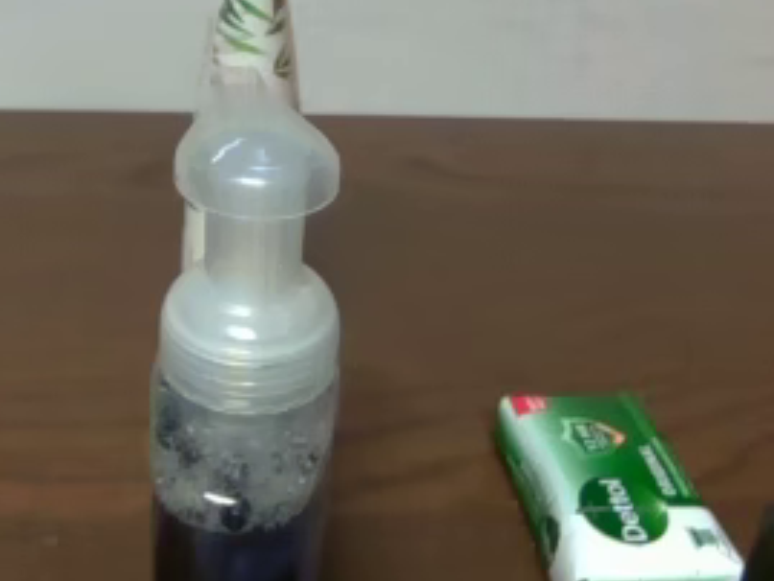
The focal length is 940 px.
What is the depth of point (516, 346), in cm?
41.7
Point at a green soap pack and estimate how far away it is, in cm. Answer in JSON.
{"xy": [643, 562], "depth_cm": 28.0}
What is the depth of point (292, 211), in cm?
17.2
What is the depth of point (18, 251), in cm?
46.0
